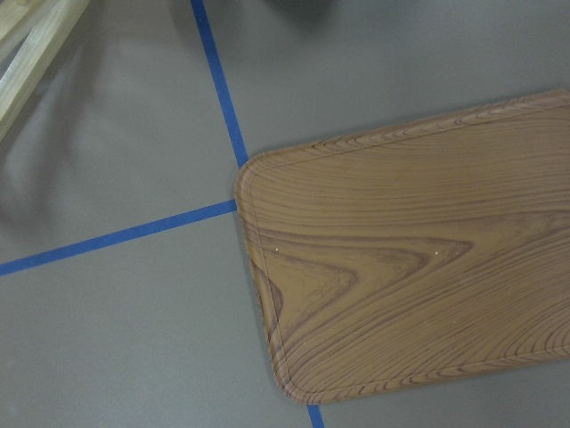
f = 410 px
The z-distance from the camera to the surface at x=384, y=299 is 0.342 m.
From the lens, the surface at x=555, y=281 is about 0.337 m away.
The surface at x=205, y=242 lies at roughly 0.357 m from the camera.
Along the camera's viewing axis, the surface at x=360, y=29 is 0.345 m out.
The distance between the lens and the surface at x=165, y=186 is 0.357 m.
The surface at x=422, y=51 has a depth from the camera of 0.343 m.
